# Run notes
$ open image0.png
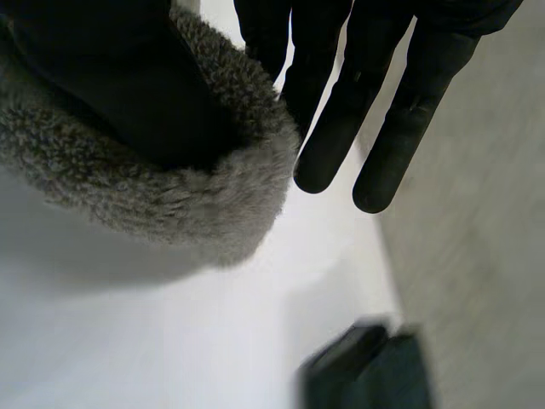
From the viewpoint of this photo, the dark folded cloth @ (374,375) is 0.315 meters away.
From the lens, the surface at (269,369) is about 0.286 meters away.
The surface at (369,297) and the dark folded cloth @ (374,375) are 0.248 meters apart.
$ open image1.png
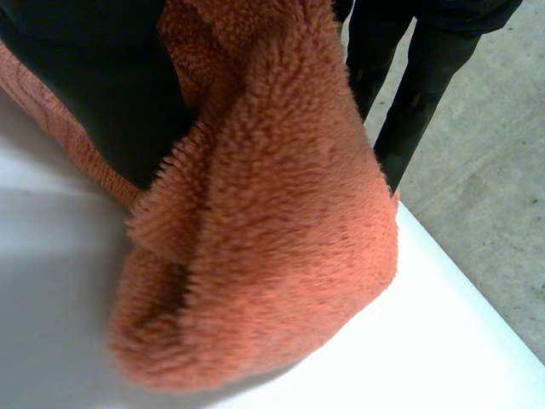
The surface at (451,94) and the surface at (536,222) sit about 0.255 meters from each other.
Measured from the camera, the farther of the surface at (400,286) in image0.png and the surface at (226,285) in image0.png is the surface at (400,286) in image0.png.
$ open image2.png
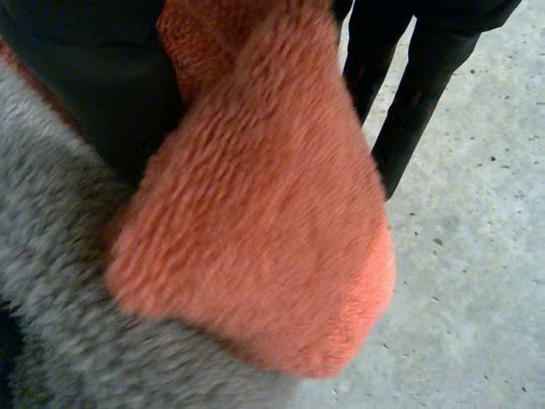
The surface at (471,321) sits 0.465 meters from the camera.
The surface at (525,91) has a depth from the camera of 0.481 meters.
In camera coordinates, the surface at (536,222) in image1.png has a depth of 0.508 meters.
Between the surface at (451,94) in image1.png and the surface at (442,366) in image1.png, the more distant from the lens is the surface at (451,94) in image1.png.
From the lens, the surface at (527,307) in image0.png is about 0.540 meters away.
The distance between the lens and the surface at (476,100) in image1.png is 0.571 meters.
